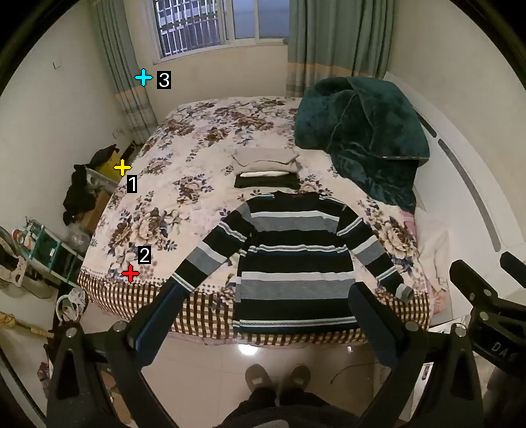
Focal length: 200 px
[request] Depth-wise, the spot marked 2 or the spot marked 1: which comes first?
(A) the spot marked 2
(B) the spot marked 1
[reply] A
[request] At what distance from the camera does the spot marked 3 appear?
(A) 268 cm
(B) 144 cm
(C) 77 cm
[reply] B
